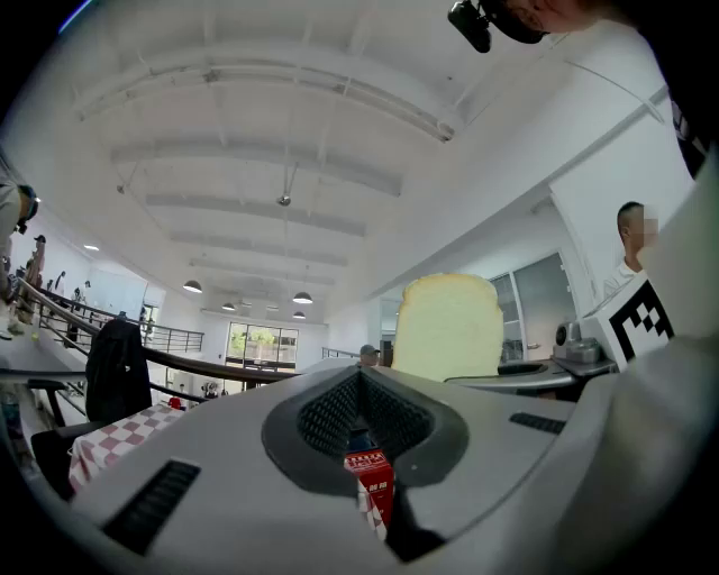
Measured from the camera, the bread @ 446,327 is 0.14 meters away.
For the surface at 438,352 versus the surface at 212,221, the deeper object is the surface at 212,221.
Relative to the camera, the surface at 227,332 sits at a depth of 5.67 meters.
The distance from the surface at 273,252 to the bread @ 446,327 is 5.08 meters.
